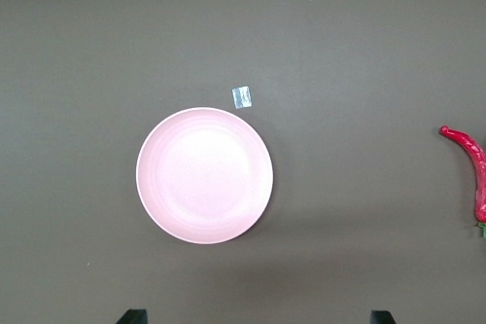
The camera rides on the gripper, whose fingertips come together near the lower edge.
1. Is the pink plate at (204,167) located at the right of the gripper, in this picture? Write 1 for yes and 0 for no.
0
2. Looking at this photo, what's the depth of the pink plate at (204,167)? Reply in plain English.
55.7 cm, roughly.
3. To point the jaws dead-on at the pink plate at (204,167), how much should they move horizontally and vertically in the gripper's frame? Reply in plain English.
Go 10.8 cm left and 4.0 cm up.
